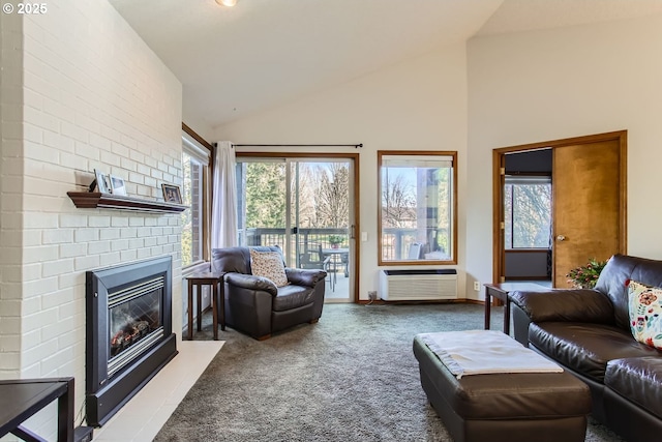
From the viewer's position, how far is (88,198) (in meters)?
1.61

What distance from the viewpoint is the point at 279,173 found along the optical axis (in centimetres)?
450

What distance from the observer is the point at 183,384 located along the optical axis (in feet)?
7.39

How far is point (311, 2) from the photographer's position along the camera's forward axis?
8.04 ft

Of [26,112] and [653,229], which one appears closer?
[26,112]

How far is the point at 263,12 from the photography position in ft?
7.70

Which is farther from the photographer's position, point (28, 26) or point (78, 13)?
point (78, 13)

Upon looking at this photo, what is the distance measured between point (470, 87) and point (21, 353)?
4.98 m

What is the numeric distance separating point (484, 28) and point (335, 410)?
4473 mm

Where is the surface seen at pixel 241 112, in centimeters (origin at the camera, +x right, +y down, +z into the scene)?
(-111, -135, 415)

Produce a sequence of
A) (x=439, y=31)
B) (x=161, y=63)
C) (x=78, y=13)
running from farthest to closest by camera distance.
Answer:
(x=439, y=31) > (x=161, y=63) > (x=78, y=13)

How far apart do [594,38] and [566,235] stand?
2132 mm

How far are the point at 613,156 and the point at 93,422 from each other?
15.9 feet

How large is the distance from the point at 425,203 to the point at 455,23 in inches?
85.4

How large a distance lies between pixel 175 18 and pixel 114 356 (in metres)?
2.11

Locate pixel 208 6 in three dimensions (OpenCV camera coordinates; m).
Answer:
(-0.77, -1.34, 2.09)

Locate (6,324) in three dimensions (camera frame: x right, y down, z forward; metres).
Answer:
(-1.32, 0.42, 1.36)

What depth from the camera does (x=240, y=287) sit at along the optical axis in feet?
10.5

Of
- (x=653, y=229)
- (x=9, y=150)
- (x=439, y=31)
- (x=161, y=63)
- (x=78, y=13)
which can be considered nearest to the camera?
(x=9, y=150)

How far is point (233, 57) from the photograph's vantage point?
2803 mm

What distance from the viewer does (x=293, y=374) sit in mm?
2418

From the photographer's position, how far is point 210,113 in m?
3.85

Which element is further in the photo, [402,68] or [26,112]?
[402,68]
